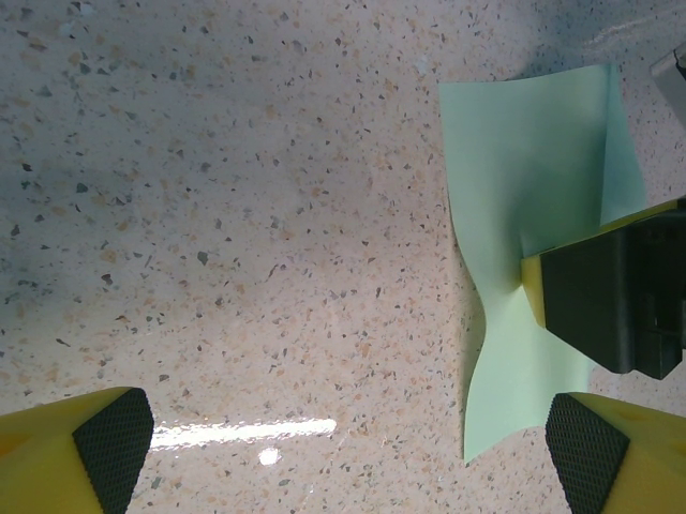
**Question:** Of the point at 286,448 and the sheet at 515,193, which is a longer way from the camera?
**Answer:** the sheet at 515,193

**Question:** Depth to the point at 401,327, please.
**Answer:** 18.3 centimetres

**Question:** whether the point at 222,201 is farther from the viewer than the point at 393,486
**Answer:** nope

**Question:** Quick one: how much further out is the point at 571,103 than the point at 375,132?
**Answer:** 6.8 centimetres

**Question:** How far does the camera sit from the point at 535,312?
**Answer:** 20.2 centimetres

